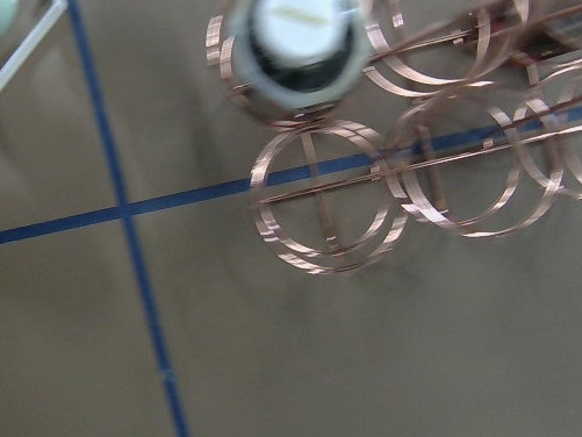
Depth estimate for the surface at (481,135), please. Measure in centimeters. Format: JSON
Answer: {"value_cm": 41.3}
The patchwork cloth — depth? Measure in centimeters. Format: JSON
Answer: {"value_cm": null}
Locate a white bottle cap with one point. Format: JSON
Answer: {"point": [302, 29]}
